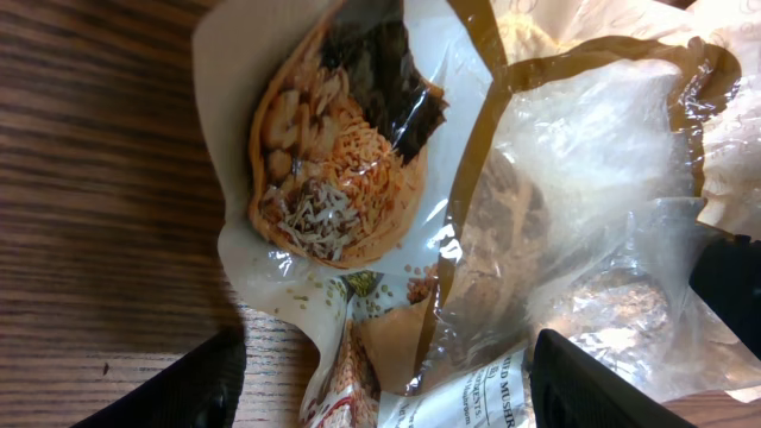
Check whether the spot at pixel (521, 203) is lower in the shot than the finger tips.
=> no
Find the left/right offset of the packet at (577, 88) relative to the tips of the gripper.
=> 4.5 cm to the right
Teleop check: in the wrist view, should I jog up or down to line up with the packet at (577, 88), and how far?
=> 6.0 cm up
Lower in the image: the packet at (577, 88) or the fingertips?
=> the fingertips
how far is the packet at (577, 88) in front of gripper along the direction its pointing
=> about 1.9 cm
